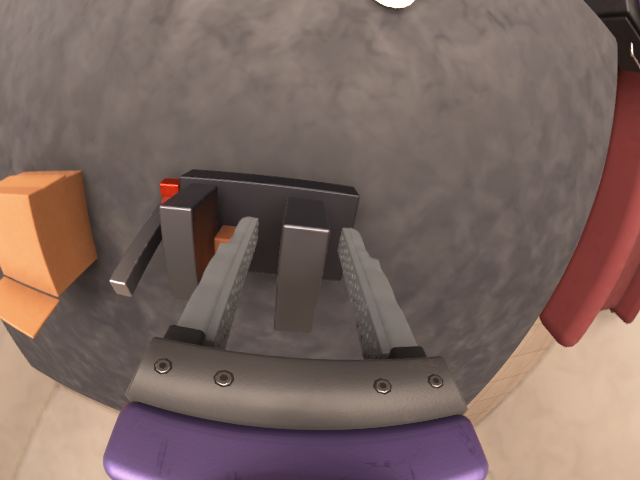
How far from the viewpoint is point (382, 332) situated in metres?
0.087

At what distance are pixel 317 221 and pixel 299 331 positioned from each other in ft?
0.275

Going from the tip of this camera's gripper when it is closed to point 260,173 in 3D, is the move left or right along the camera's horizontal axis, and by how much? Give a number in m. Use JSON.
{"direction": "left", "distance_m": 0.042}

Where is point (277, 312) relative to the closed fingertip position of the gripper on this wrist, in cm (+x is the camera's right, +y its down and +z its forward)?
(-1.6, 5.4, 0.7)

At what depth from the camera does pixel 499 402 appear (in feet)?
7.756

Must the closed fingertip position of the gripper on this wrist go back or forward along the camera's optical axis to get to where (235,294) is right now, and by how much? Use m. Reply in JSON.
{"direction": "back", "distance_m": 0.063}

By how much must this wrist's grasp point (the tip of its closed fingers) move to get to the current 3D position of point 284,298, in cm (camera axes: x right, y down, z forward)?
(-1.0, 4.2, 0.2)

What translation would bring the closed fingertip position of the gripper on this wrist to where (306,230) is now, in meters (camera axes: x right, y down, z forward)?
(0.006, -0.002, -0.019)

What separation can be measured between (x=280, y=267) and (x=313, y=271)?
20 mm

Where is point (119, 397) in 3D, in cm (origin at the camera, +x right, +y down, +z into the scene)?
(-50.1, 39.3, 43.6)

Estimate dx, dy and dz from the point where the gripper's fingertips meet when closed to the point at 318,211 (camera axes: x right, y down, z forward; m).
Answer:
(0.012, -0.015, 0.006)

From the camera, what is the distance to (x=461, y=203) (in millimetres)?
261

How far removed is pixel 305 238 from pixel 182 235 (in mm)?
86

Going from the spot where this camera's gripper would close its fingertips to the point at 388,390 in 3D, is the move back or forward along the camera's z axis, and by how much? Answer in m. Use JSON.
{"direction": "back", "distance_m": 0.114}

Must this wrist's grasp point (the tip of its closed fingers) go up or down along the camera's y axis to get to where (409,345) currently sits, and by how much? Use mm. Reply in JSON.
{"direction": "down", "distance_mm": 39}

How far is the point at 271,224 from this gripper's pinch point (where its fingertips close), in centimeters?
6.8

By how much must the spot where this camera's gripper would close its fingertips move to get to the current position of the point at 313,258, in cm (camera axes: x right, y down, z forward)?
(0.9, 1.5, -1.1)

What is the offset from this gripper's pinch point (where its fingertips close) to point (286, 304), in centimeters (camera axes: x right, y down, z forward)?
(-0.9, 4.7, 0.4)

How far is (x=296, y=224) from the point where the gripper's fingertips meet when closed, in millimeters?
19

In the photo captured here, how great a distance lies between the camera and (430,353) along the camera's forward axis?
1.233 feet
